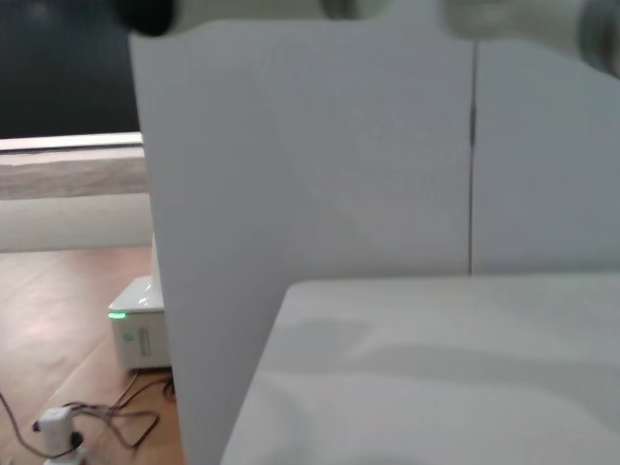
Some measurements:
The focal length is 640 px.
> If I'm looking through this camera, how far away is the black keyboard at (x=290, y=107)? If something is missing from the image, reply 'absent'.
absent
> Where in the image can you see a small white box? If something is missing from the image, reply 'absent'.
(x=140, y=333)
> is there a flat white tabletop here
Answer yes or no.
Yes.
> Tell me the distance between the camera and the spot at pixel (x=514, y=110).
0.73 metres.
